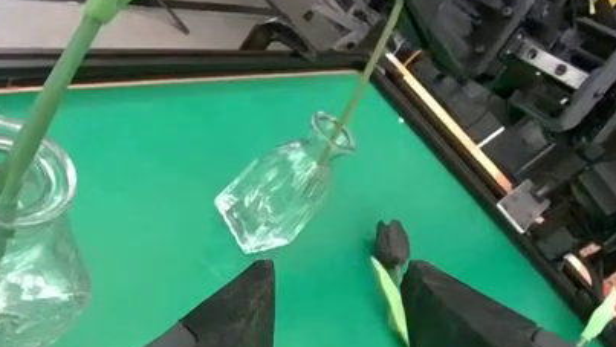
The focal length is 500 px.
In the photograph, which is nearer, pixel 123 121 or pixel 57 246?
pixel 57 246

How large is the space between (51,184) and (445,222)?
0.512 meters

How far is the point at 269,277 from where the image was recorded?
0.310ft

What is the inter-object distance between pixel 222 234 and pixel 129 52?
18.1 cm

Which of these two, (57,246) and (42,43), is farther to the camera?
(42,43)

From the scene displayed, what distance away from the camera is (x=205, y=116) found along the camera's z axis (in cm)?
45.2

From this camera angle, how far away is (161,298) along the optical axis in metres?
0.300

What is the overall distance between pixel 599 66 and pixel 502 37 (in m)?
0.053

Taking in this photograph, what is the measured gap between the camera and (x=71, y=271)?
0.180m

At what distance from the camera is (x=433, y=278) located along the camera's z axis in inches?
3.70

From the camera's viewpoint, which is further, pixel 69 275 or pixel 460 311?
pixel 69 275

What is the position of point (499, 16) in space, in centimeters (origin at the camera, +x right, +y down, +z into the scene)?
(10.6, -8.8, 28.7)

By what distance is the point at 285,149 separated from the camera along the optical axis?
0.358 metres

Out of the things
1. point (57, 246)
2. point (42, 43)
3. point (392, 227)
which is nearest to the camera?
point (57, 246)

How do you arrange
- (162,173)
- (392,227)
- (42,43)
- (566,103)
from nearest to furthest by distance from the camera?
(566,103) < (162,173) < (392,227) < (42,43)

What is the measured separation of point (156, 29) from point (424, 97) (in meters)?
1.560

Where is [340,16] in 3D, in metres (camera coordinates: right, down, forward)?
(0.199, -1.012, 3.253)

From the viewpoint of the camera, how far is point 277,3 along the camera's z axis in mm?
2993

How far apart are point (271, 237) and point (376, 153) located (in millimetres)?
264

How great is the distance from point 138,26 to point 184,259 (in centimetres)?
188.0

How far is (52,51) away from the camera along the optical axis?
36.0cm

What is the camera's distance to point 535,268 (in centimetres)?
66.3

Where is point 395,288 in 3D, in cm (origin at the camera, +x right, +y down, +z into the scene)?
(7.6, 10.2, 43.9)
